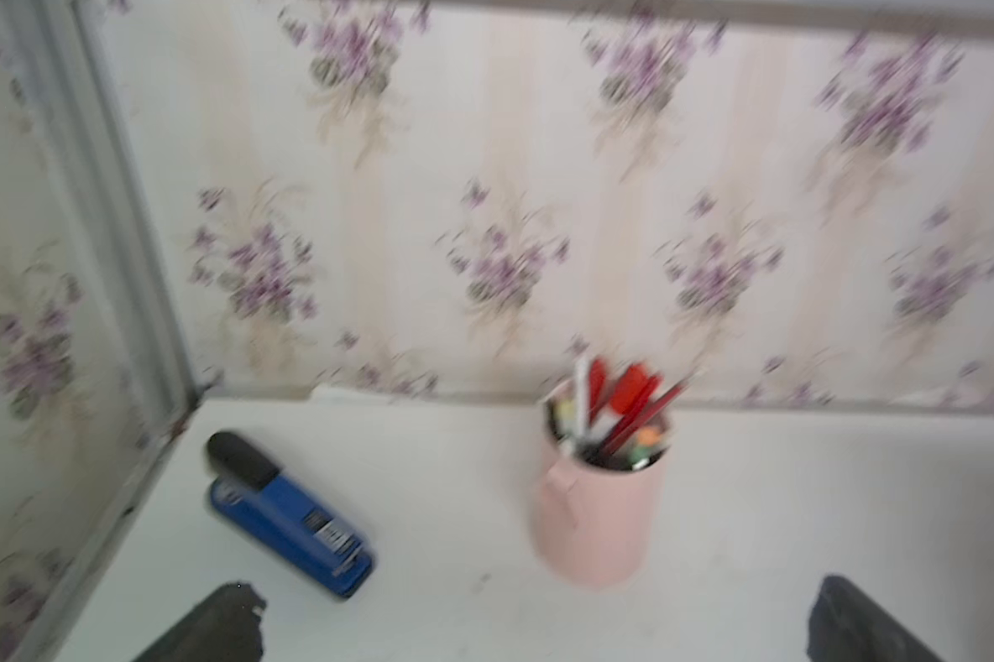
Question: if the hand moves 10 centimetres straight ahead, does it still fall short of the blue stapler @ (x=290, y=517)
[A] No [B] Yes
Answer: B

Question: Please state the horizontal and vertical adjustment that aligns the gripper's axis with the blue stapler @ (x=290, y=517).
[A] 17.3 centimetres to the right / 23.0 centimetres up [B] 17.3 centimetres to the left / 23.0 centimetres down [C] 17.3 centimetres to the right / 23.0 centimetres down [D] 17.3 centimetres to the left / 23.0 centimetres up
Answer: B

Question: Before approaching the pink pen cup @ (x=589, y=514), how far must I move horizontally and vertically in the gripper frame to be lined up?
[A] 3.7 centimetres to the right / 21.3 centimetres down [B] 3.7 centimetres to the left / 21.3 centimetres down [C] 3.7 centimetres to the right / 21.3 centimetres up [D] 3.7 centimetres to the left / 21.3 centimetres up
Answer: A

